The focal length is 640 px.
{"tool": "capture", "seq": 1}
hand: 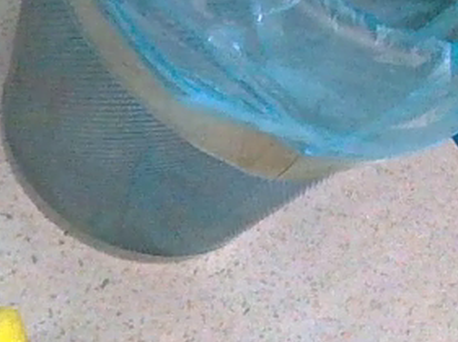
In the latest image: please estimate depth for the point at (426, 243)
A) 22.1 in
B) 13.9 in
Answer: A) 22.1 in
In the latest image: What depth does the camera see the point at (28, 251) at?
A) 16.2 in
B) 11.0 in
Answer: A) 16.2 in
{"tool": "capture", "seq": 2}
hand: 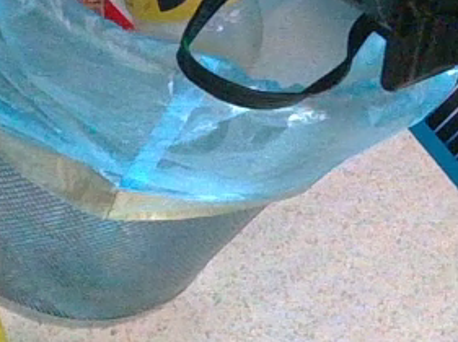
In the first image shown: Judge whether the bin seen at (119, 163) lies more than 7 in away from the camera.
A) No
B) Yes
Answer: B) Yes
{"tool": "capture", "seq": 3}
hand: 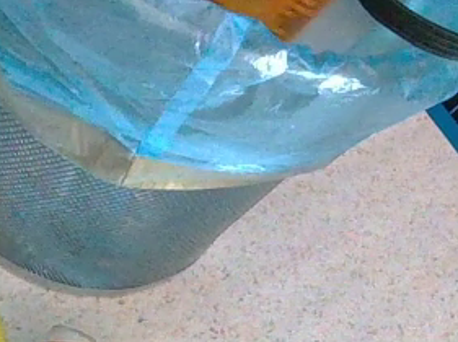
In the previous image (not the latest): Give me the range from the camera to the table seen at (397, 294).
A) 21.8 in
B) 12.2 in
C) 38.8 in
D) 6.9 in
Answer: A) 21.8 in
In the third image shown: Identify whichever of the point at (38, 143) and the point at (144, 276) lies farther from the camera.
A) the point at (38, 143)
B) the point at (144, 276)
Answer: B) the point at (144, 276)
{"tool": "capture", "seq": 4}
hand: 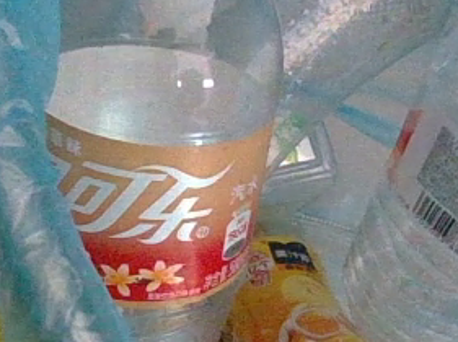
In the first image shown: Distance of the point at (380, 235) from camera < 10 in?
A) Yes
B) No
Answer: B) No
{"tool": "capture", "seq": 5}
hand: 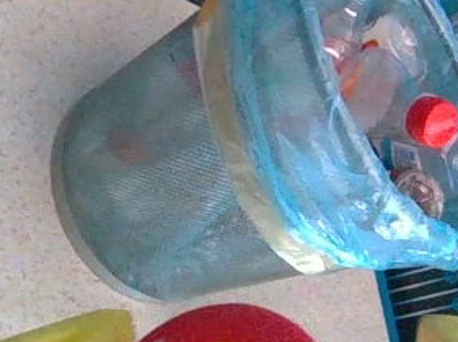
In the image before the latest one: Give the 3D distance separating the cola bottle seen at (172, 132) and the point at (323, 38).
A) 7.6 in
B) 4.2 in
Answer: B) 4.2 in
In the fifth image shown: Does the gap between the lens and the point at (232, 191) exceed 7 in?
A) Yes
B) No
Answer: A) Yes
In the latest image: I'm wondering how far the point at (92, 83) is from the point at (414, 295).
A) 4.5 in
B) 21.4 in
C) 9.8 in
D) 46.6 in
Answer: B) 21.4 in
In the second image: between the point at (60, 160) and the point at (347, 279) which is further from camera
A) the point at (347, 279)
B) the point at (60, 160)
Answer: A) the point at (347, 279)
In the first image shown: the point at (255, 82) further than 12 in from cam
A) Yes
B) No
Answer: B) No
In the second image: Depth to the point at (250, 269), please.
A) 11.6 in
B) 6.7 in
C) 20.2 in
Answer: C) 20.2 in
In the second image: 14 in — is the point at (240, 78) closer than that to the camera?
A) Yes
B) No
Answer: A) Yes
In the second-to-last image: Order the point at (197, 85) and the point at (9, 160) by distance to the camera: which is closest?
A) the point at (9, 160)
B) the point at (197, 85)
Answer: A) the point at (9, 160)
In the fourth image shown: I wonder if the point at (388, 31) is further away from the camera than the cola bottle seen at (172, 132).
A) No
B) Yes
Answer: B) Yes
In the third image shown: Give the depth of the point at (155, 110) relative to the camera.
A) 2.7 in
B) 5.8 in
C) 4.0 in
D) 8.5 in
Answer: D) 8.5 in
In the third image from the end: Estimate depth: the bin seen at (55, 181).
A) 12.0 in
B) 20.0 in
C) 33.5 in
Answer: A) 12.0 in
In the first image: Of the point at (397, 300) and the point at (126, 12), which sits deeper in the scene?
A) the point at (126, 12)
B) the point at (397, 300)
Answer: B) the point at (397, 300)
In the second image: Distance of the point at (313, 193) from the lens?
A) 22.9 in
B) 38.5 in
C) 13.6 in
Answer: A) 22.9 in
